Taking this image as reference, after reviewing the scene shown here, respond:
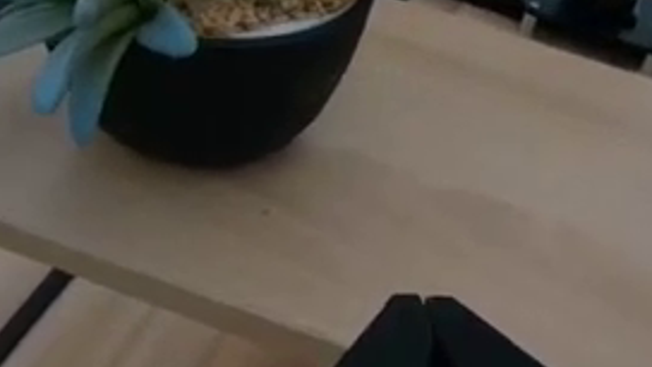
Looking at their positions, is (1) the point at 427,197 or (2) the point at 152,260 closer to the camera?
(2) the point at 152,260

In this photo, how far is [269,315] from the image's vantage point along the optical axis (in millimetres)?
211

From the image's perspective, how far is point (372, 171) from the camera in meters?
0.265

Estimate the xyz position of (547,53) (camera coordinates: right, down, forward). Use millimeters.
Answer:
(101, -59, 350)

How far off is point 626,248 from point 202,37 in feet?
0.509

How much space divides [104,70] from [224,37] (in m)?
0.035

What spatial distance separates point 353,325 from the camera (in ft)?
0.699

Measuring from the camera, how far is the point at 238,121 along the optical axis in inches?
8.89

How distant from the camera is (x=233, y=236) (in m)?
0.232

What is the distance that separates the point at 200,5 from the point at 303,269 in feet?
0.258

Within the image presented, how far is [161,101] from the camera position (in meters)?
0.219

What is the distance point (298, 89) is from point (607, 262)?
11.5 centimetres

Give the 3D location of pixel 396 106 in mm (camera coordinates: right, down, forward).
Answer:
(27, -29, 298)

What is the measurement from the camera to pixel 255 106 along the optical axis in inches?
8.68

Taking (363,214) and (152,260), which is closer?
(152,260)

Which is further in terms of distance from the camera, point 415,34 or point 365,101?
point 415,34

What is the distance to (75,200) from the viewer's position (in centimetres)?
23.3

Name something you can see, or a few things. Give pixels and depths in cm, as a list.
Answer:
- raised wooden shelf (643,248): 25.6 cm
